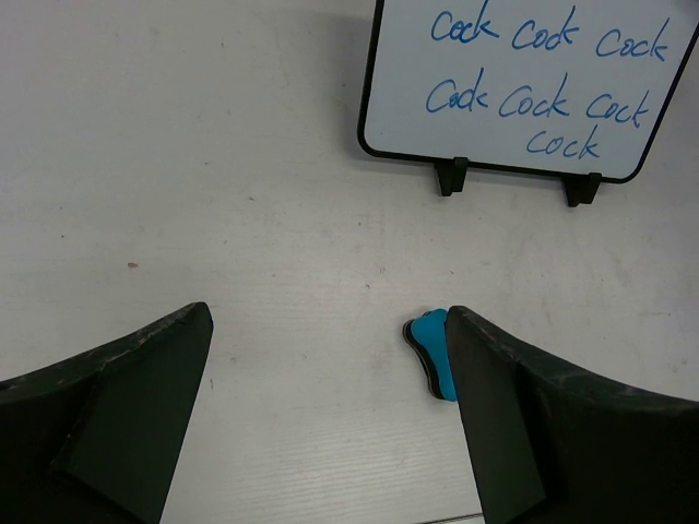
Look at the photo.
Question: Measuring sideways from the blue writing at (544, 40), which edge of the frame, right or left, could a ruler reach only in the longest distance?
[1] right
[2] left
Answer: 2

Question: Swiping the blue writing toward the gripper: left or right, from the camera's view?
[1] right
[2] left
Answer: 2

